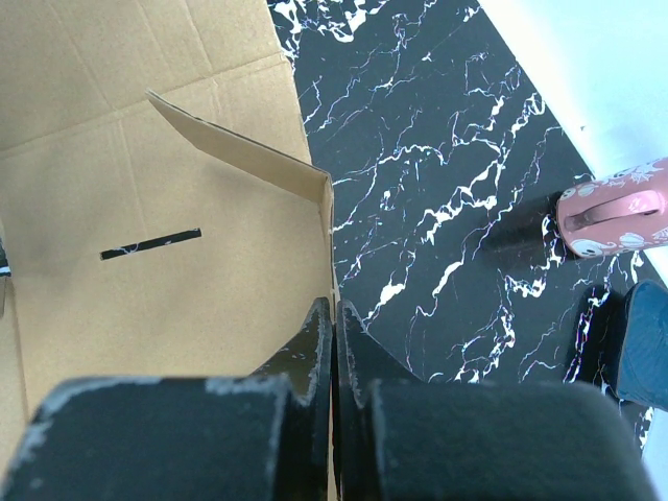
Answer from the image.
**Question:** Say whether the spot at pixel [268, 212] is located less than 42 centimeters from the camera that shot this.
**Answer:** yes

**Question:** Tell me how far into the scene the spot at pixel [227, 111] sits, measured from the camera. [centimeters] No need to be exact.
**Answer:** around 19 centimeters

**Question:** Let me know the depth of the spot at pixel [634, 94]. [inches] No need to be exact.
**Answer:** around 18 inches

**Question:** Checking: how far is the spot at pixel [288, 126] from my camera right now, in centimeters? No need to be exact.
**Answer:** around 18 centimeters

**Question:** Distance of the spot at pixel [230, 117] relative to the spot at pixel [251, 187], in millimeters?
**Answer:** around 33 millimeters

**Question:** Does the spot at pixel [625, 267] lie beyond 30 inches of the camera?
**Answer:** no

